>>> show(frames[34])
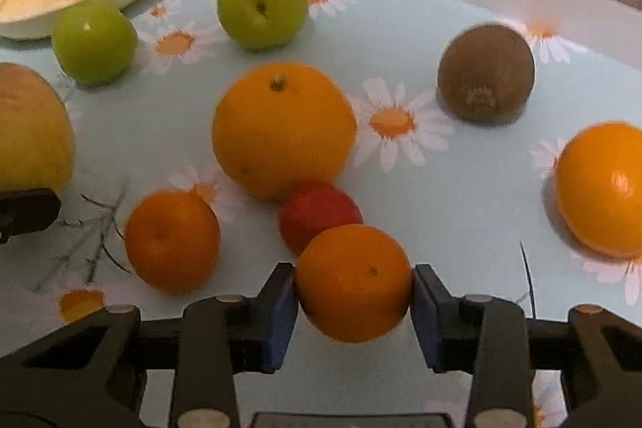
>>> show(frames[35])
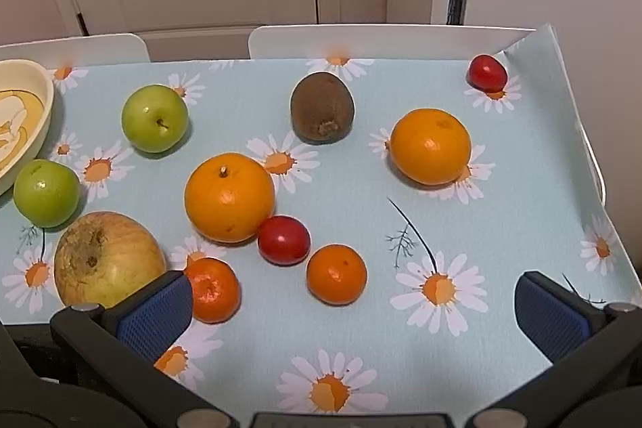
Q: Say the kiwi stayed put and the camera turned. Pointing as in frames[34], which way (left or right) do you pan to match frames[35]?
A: right
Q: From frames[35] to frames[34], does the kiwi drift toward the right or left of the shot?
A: right
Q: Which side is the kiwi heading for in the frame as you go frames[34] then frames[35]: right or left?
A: left
